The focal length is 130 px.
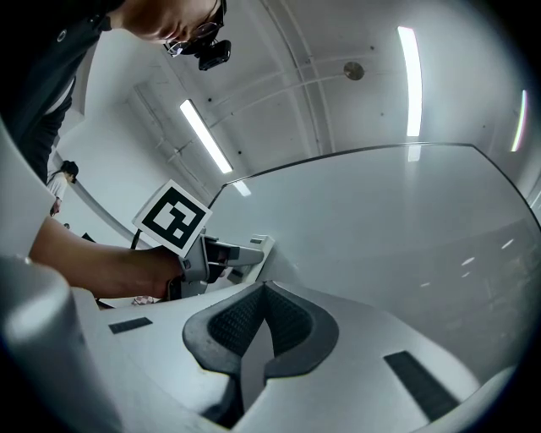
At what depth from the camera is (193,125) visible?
4.550 ft

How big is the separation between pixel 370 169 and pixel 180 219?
1.407 ft

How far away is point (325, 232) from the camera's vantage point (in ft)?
0.778

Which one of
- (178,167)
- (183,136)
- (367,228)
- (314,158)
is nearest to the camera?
(367,228)

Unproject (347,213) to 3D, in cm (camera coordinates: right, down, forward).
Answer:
(16.2, -0.5, 24.1)

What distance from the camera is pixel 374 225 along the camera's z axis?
19.8cm

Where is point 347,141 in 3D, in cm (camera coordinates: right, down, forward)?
(137.3, -131.2, 186.0)

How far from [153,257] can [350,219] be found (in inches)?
12.70

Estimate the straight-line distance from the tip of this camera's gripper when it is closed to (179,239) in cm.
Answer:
9.6

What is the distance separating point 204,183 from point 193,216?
2999 mm

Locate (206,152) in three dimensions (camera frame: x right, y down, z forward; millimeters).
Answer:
(-1290, -1296, 2298)

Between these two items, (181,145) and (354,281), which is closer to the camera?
(354,281)

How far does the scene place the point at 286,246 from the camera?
0.254 metres

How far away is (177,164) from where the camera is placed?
2279mm

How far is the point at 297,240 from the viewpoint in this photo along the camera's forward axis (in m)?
0.253

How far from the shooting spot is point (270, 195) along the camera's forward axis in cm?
39.5

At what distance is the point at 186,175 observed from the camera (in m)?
2.472

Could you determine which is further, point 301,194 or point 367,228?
point 301,194

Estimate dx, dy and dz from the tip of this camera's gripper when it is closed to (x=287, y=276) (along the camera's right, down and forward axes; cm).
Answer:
(3.9, 5.5, 10.6)

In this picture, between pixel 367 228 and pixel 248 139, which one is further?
pixel 248 139

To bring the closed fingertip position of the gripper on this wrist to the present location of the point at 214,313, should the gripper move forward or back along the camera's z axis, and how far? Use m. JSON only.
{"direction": "back", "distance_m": 0.046}

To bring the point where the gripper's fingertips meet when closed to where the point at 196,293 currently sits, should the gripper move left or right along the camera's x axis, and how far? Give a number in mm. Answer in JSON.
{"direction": "left", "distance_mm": 93}

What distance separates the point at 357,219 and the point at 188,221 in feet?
0.917

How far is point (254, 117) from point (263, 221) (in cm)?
222.0

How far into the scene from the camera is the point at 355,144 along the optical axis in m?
1.858

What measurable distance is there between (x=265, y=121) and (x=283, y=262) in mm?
2316

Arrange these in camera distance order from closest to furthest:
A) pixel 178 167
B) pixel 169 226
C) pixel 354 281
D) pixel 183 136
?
pixel 169 226, pixel 354 281, pixel 183 136, pixel 178 167
